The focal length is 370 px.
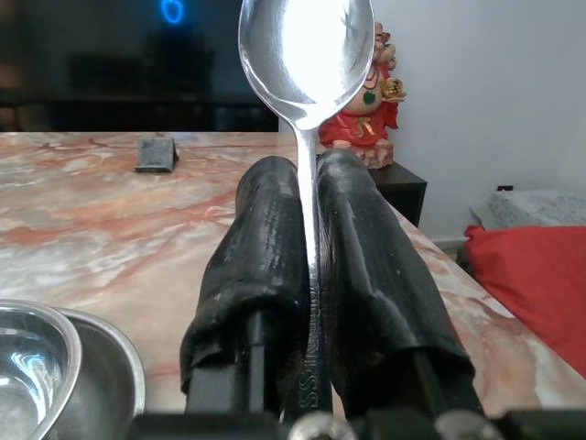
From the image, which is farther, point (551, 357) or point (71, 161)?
point (71, 161)

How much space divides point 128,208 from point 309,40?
441 mm

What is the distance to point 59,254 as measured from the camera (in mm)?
386

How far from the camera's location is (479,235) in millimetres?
775

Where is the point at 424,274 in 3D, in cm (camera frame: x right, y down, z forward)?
(2.7, 1.1, 7.3)

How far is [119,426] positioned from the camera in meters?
0.19

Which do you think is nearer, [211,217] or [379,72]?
[211,217]

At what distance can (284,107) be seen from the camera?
0.11m

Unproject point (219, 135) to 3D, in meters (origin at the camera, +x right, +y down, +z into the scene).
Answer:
(-0.166, -0.197, 0.898)

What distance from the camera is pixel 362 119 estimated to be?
1251mm

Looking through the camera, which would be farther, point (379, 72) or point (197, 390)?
point (379, 72)

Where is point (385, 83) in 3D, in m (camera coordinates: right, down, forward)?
(0.322, -0.434, 1.204)

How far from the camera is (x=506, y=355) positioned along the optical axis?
28.9 cm

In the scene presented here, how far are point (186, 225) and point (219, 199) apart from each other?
0.09m

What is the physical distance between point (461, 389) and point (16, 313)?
0.25 metres

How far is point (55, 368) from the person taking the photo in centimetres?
20.6

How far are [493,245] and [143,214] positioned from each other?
2.175 feet

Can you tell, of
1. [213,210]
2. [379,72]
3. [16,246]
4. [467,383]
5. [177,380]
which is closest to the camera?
[467,383]

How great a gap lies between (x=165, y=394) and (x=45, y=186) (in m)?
0.45

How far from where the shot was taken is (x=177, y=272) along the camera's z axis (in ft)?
1.20

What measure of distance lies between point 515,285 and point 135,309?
2.132 ft

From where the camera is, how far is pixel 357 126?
1248mm

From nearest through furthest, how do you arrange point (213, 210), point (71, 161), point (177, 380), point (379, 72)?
point (177, 380) → point (213, 210) → point (71, 161) → point (379, 72)
